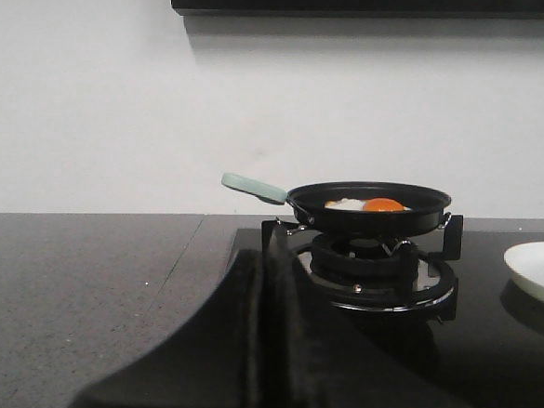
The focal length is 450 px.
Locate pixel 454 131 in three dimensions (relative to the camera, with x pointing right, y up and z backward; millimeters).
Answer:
(291, 116, -726)

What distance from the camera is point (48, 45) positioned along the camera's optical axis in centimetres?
69.5

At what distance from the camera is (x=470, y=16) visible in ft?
2.10

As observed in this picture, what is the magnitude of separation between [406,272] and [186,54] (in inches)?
19.07

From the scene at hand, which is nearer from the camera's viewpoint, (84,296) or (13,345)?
(13,345)

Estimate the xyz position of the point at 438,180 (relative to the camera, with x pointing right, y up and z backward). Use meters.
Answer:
(0.272, 0.038, -0.748)

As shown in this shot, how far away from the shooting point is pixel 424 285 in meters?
0.45

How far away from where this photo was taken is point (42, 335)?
378 millimetres

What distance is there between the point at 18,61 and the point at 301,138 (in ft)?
1.50

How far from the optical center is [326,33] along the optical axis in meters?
0.69

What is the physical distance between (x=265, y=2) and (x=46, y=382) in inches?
20.26

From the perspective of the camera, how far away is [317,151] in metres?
0.74

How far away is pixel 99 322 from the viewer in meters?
0.40

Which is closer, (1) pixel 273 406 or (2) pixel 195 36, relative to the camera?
(1) pixel 273 406

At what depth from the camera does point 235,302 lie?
9.4 centimetres

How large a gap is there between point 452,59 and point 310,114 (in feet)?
0.77

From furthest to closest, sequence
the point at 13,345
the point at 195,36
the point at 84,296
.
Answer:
the point at 195,36
the point at 84,296
the point at 13,345

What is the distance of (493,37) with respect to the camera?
0.69 meters

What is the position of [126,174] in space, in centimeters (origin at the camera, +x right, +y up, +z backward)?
(-23.8, 4.9, -74.8)

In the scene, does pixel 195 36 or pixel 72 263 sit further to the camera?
pixel 195 36

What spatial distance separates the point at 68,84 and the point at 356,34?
17.94 inches

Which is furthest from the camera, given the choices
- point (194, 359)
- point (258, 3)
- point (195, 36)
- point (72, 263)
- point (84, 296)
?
point (195, 36)

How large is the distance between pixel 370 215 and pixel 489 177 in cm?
44.4
